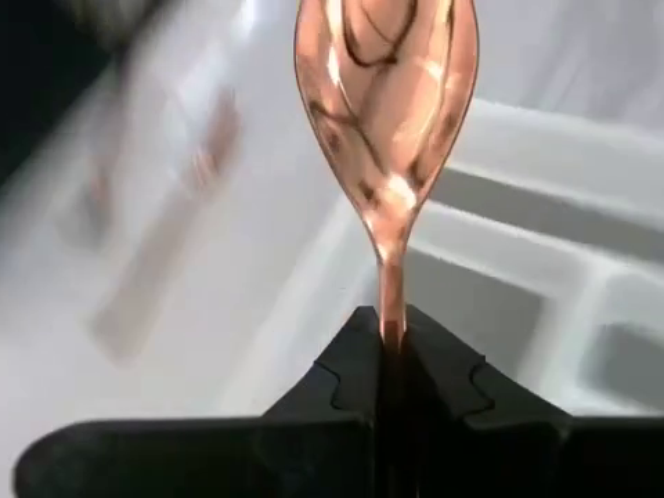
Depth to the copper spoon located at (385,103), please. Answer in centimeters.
9.9 centimeters.
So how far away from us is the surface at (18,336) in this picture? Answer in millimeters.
350 millimeters.
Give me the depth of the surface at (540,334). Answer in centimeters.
22.6 centimeters.
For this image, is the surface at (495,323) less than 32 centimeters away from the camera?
Yep.
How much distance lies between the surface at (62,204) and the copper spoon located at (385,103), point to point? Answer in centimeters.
38.5 centimeters.
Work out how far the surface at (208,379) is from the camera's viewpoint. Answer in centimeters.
28.2 centimeters.
